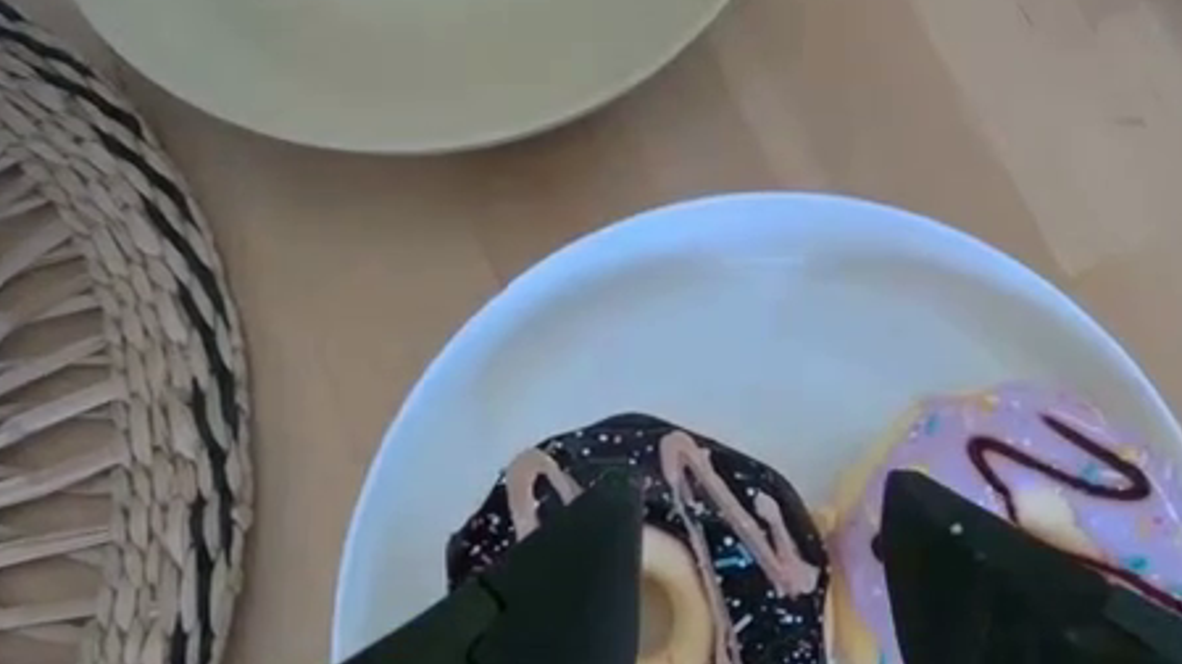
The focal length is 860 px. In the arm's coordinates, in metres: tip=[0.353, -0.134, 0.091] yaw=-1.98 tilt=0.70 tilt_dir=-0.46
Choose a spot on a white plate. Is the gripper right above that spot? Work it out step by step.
White plate: at (622, 312)
Spot straight below the gripper: (711, 587)
Gap right in the picture ≈ -0.019 m
Gap up in the picture ≈ 0.068 m
Picture right, in the arm's axes = (cos(yaw), sin(yaw)) = (cos(-1.98), sin(-1.98)) = (-0.398, -0.917)
Picture up, in the arm's axes = (-sin(yaw), cos(yaw)) = (0.917, -0.398)
Move = gap right × picture right + gap up × picture up = -0.019 × (-0.398, -0.917) + 0.068 × (0.917, -0.398) = (0.070, -0.010) m
New position = tip + move = (0.353, -0.134) + (0.070, -0.010) = (0.423, -0.144) m
Distance to move = √(0.070² + (-0.010)²) = 0.071 m
Lined up (within 0.02 m)? 0.071 ≥ 0.02, so no
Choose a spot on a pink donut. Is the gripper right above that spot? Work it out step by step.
Pink donut: at (1072, 509)
Spot straight below the gripper: (711, 587)
Gap right in the picture ≈ 0.078 m
Gap up in the picture ≈ 0.016 m
Picture right, in the arm's axes = (cos(yaw), sin(yaw)) = (cos(-1.98), sin(-1.98)) = (-0.398, -0.917)
Picture up, in the arm's axes = (-sin(yaw), cos(yaw)) = (0.917, -0.398)
Move = gap right × picture right + gap up × picture up = 0.078 × (-0.398, -0.917) + 0.016 × (0.917, -0.398) = (-0.016, -0.078) m
New position = tip + move = (0.353, -0.134) + (-0.016, -0.078) = (0.337, -0.212) m
Distance to move = √((-0.016)² + (-0.078)²) = 0.080 m
Lined up (within 0.02 m)? 0.080 ≥ 0.02, so no
